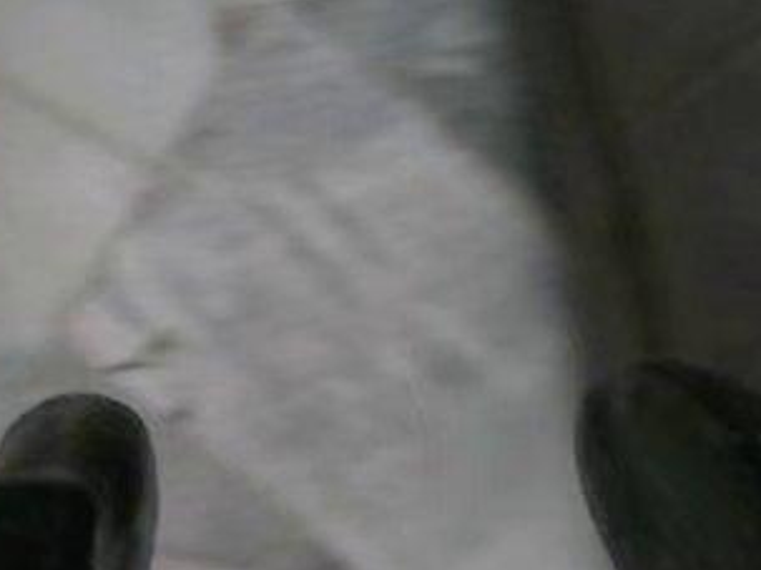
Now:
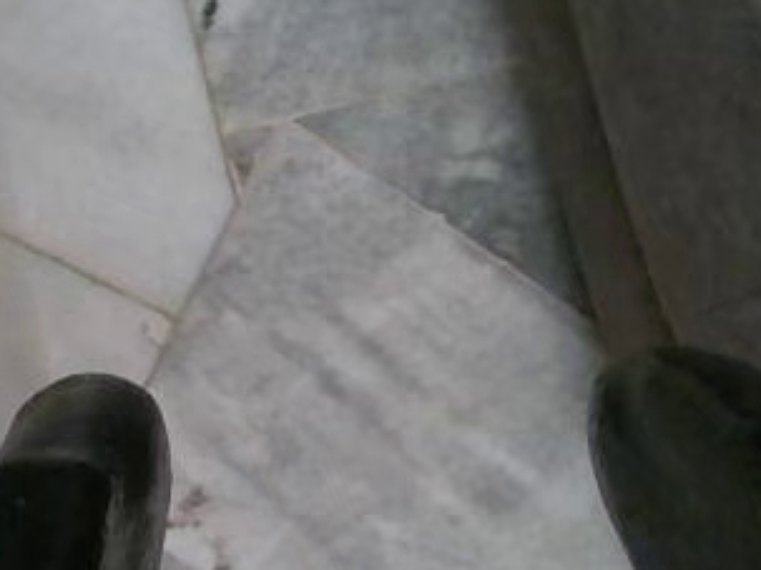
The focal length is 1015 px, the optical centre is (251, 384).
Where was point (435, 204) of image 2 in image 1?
[414, 93]
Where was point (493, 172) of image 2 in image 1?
[472, 68]
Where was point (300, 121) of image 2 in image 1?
[288, 3]
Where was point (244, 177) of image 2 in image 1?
[230, 48]
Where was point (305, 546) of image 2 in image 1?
[262, 398]
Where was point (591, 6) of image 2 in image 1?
out of view
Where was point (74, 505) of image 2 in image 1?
on the gripper
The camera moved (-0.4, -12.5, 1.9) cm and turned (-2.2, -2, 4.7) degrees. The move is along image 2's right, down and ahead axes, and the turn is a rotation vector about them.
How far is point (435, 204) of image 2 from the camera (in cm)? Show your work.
In image 1: (414, 93)
Lens distortion: small
With the camera's turn undone = (414, 93) rotated by (2.2, 2, -4.7) degrees = (426, 34)
Parallax in y = 34 - 204 = -170 px
Pixels from centre = 34 - 384 = -350 px
Depth = (focal length * move down - pixels from centre * move ahead) / parallax = (1015 * (-12.5) - (-350) * 1.9) / (-170) = (-12687.5 - (-665)) / (-170) = -12022.5 / (-170) = 70.7 cm
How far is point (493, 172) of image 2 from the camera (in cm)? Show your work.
In image 1: (472, 68)
Lens distortion: small
With the camera's turn undone = (472, 68) rotated by (2.2, 2, -4.7) degrees = (484, 3)
Parallax in y = 3 - 172 = -169 px
Pixels from centre = 3 - 384 = -381 px
Depth = (focal length * move down - pixels from centre * move ahead) / parallax = (1015 * (-12.5) - (-381) * 1.9) / (-169) = (-12687.5 - (-723.9)) / (-169) = -11963.6 / (-169) = 70.8 cm
